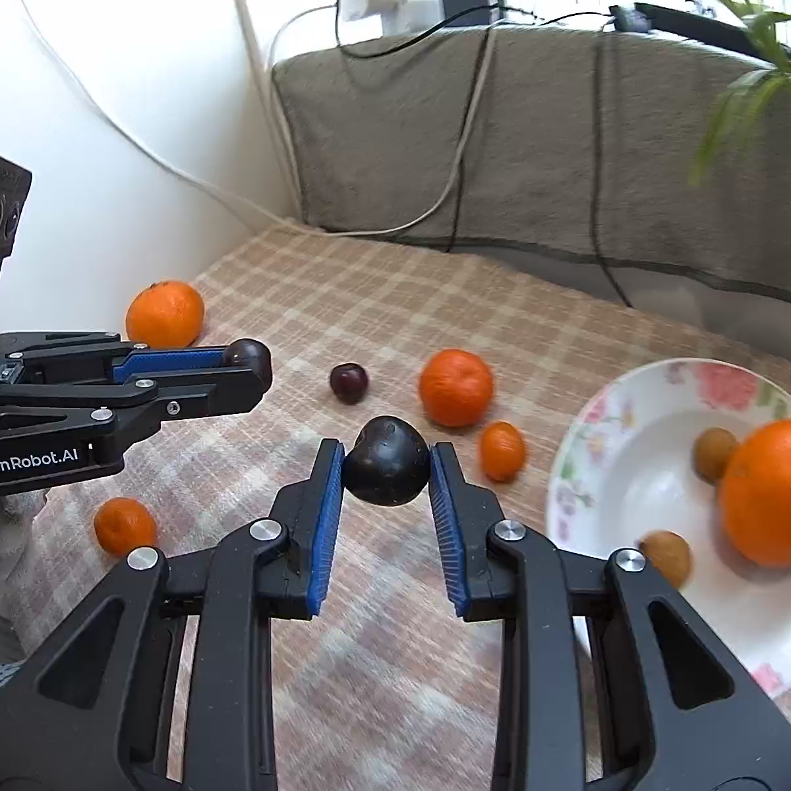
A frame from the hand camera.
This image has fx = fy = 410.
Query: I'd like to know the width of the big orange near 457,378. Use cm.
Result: about 3.9 cm
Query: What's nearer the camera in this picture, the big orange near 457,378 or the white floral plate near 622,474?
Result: the white floral plate
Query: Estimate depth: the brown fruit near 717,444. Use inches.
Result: about 5.6 in
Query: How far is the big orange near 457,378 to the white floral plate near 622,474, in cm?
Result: about 9.7 cm
